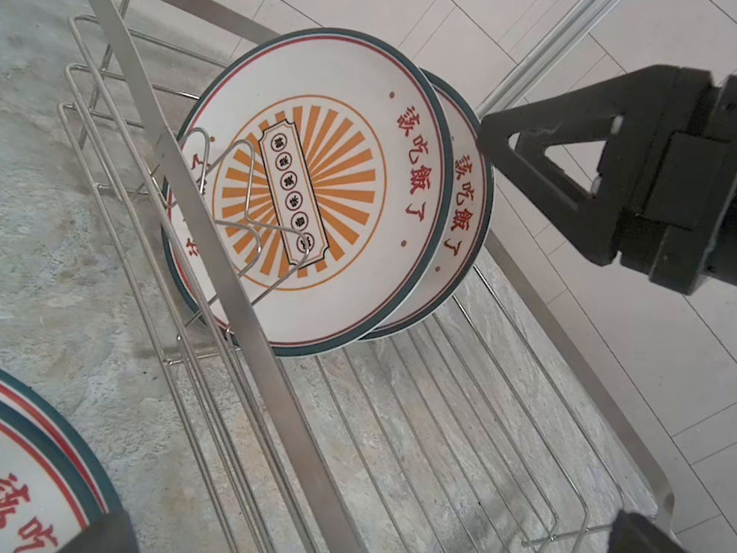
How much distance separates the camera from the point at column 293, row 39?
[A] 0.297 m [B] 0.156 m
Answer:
A
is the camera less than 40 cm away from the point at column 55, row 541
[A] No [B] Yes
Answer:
B
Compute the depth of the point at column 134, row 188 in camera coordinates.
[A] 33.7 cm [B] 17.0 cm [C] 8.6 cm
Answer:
A
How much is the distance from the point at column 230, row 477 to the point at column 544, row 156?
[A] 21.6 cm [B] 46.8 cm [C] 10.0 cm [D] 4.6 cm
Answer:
A
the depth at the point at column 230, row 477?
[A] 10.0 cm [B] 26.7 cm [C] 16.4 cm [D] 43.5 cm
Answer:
B
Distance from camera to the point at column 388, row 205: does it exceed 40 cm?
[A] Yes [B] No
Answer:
B
